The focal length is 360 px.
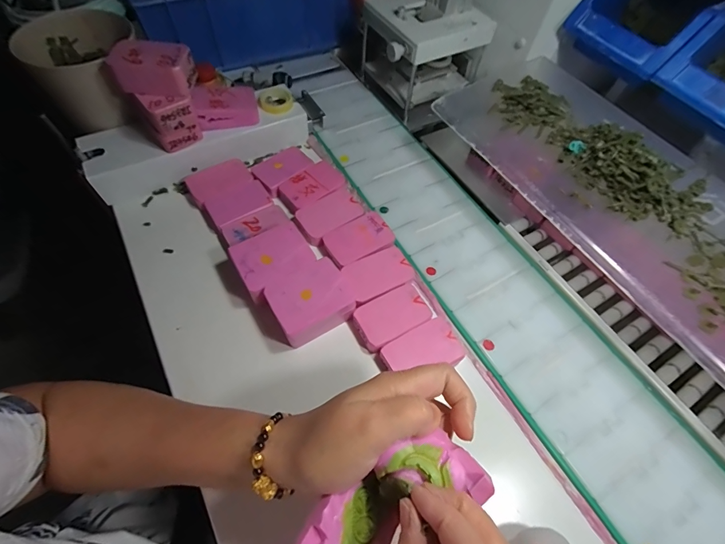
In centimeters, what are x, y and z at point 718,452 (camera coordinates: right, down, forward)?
(31.3, 15.8, 31.3)

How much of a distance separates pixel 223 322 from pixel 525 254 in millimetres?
336

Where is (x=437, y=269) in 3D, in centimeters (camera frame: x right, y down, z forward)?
(8.2, -0.2, 38.7)

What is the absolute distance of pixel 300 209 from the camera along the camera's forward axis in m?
0.40

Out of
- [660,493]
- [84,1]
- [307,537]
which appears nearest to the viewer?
[307,537]

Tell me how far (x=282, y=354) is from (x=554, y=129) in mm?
353

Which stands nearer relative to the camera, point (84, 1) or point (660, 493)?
point (660, 493)

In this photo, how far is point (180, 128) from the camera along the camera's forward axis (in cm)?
38.6

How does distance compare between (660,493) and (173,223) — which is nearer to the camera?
(660,493)

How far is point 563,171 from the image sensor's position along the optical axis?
338mm

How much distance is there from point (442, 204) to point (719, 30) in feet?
0.97

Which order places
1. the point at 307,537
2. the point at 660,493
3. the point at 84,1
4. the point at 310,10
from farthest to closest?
1. the point at 310,10
2. the point at 84,1
3. the point at 660,493
4. the point at 307,537

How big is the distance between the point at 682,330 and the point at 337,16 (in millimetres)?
608

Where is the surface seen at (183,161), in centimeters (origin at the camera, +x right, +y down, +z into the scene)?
(-20.9, -12.9, 41.7)

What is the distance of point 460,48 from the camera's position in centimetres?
45.6

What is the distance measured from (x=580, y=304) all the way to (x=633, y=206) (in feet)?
0.38

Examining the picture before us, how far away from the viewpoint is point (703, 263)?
0.29 metres

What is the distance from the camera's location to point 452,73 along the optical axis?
53.3cm

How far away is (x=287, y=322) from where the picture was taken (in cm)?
31.7

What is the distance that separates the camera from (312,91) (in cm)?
52.6

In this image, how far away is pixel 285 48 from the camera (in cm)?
57.6

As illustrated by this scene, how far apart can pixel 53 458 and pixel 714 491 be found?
50.7cm

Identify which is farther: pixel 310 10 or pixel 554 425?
pixel 310 10
